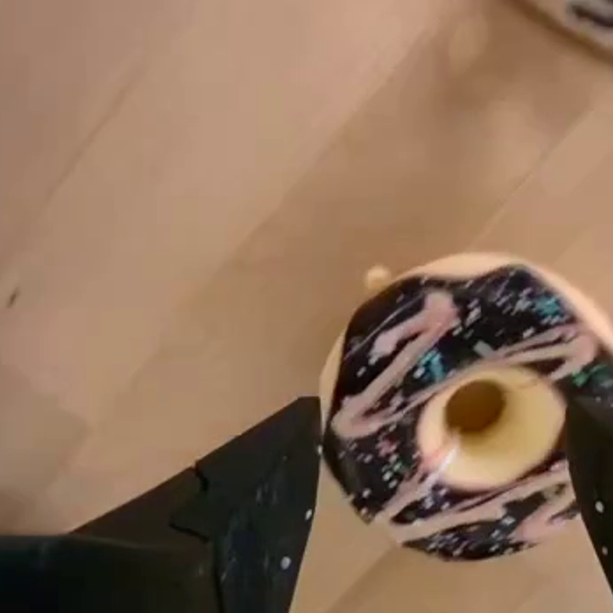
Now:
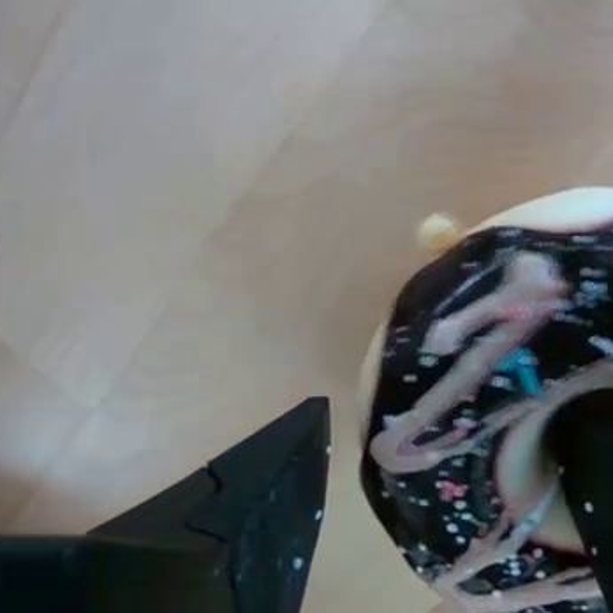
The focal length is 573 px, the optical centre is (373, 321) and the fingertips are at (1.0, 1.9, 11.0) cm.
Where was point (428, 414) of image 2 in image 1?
[373, 396]
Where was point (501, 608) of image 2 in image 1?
[419, 534]
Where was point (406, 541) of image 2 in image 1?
[354, 490]
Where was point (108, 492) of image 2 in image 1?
[96, 500]
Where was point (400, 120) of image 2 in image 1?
[348, 208]
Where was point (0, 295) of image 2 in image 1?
[18, 339]
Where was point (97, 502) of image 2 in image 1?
[85, 510]
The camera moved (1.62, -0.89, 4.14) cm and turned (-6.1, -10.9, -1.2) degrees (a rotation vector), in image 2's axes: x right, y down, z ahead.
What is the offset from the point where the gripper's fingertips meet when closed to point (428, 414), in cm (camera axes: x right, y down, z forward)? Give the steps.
Same point in image 1: (373, 396)
Lens distortion: small
Without the rotation = (373, 396) rotated by (6.1, 10.9, 1.2) degrees = (482, 336)
Disparity in y = 336 - 414 = -78 px
Pixels from centre = 336 - 321 = 15 px
Depth = (focal length × move down - pixels from centre × move ahead) / disparity = (573 × (-0.89) - 15 × 4.14) / (-78) = (-509.97 - 62.1) / (-78) = -572.07 / (-78) = 7.3 cm
Right of the camera = (x - centre x) × depth / focal length = (428 - 373) × 7.3 / 573 = 0.7 cm
Down from the camera = (y - centre y) × depth / focal length = (414 - 321) × 7.3 / 573 = 1.2 cm
From the fingertips = (right, down, depth) - fingertips = (0.7, 1.2, 7.3) - (1.0, 1.9, 11.0) = (-0.3, -0.7, -3.7) cm
Would closing now pinch that exact spot? no
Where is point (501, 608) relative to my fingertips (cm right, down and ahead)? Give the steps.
Same point in image 1: (419, 534)
Lens distortion: small
Without the rotation = (419, 534) rotated by (6.1, 10.9, 1.2) degrees = (524, 475)
Disparity in y = 475 - 608 = -133 px
Pixels from centre = 475 - 321 = 154 px
Depth = (focal length × move down - pixels from centre × move ahead) / disparity = (573 × (-0.89) - 154 × 4.14) / (-133) = (-509.97 - 637.56) / (-133) = -1147.53 / (-133) = 8.6 cm
Right of the camera = (x - centre x) × depth / focal length = (501 - 373) × 8.6 / 573 = 1.9 cm
Down from the camera = (y - centre y) × depth / focal length = (608 - 321) × 8.6 / 573 = 4.3 cm
From the fingertips = (right, down, depth) - fingertips = (1.9, 4.3, 8.6) - (1.0, 1.9, 11.0) = (0.9, 2.4, -2.4) cm
Would closing now pinch that exact spot? maybe
